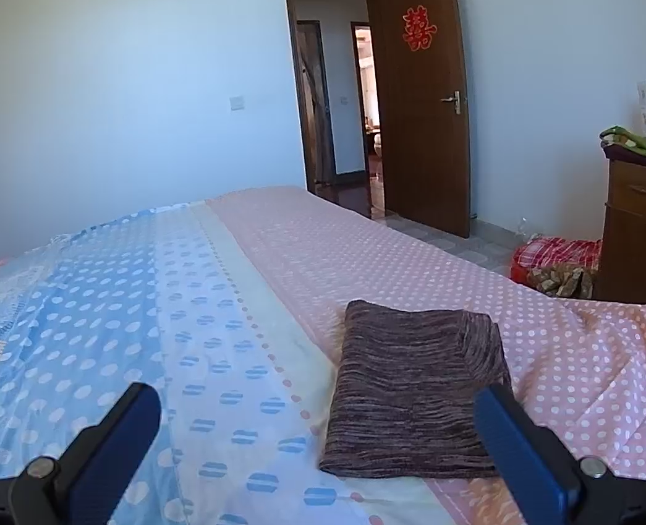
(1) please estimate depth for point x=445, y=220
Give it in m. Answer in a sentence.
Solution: From the viewpoint of this photo, point x=445, y=220 is 2.654 m away.
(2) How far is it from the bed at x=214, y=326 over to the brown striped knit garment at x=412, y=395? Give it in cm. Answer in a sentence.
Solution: Taking depth into account, the bed at x=214, y=326 and the brown striped knit garment at x=412, y=395 are 35.9 cm apart.
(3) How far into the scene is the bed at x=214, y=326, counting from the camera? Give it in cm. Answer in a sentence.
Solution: The distance between the lens and the bed at x=214, y=326 is 60.9 cm.
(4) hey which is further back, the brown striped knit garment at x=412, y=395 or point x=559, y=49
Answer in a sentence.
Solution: Of the brown striped knit garment at x=412, y=395 and point x=559, y=49, the one farther from the camera is point x=559, y=49.
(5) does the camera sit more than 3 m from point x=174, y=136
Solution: no
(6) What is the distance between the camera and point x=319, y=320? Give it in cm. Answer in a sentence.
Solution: Point x=319, y=320 appears at a camera distance of 59.8 cm.
